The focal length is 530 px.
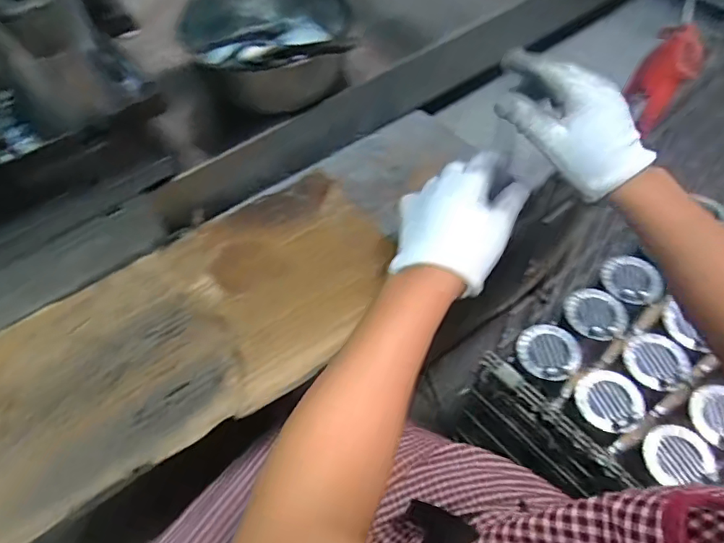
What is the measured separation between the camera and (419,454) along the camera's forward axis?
54.3 centimetres

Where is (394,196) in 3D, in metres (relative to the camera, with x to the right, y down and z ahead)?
(0.035, -0.081, 0.575)

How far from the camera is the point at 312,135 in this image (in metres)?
0.67

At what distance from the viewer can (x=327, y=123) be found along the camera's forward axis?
0.65m

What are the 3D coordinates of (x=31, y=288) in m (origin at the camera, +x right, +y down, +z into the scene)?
(-0.313, 0.016, 0.506)

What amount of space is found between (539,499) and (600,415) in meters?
0.26

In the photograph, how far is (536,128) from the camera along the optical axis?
43.8cm

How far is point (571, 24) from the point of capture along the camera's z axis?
2.567 feet

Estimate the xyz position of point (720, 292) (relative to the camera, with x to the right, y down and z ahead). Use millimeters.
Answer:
(273, 16, 407)

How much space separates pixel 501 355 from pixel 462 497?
1.085ft

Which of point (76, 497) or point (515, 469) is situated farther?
point (515, 469)

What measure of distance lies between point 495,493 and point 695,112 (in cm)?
54.2

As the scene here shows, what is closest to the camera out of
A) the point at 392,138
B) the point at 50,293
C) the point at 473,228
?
the point at 473,228

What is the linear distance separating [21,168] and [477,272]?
425 mm

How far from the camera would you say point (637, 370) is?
730 millimetres

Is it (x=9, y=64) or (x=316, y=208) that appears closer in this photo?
(x=9, y=64)

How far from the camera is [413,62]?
68.9cm

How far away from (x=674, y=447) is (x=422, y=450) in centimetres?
35.6

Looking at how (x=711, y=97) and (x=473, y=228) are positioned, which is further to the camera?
(x=711, y=97)

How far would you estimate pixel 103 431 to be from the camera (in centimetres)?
45.3

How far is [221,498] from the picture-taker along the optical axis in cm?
61.0

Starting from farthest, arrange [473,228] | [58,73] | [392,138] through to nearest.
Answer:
[392,138]
[58,73]
[473,228]

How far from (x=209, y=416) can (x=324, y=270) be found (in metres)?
0.17
